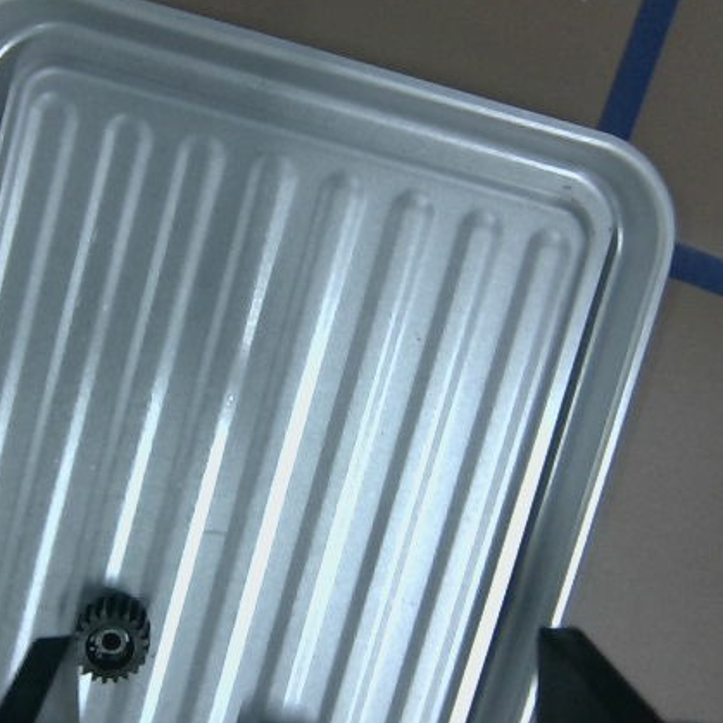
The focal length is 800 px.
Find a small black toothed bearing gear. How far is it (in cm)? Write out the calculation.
Pixel: (114, 628)
Endpoints: (113, 594), (113, 680)
Apparent size = 680 - 594 = 86 px
Real size ~ 2.3 cm
Distance from the camera = focal length * real size / apparent size = 800 * 2.3 / 86 = 21.4 cm
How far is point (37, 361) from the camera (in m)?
0.221
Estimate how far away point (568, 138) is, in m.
0.220
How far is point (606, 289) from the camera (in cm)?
22.7
